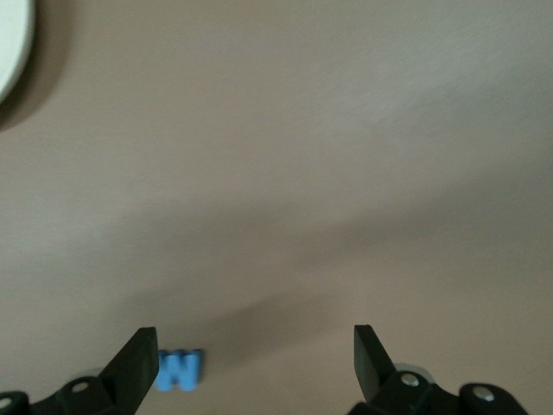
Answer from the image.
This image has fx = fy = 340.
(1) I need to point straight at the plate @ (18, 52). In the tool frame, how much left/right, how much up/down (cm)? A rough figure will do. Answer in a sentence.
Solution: The sideways and vertical offset from the gripper's axis to the plate @ (18, 52) is 17 cm to the left and 16 cm up.
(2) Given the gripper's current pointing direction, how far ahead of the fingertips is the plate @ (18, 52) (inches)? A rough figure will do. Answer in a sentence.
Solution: To be level with the plate @ (18, 52), the gripper must still advance 3 in.
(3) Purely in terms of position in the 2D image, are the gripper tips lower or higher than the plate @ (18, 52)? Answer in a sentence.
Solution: The gripper tips are lower in the 2D image.
